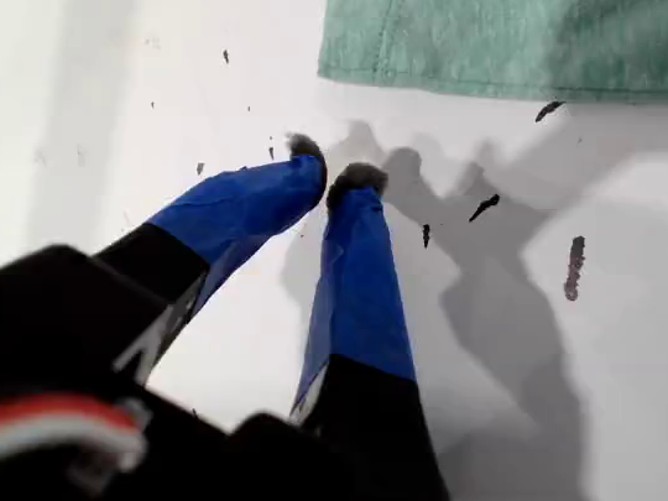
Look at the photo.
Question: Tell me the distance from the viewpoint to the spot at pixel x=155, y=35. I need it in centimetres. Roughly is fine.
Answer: It's 18 cm away.

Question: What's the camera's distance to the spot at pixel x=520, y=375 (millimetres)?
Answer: I'd say 154 mm.

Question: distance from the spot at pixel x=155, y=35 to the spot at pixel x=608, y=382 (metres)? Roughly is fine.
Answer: Close to 0.15 m.

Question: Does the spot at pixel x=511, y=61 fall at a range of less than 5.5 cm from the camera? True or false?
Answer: False.

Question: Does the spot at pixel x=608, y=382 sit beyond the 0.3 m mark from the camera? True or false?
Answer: False.

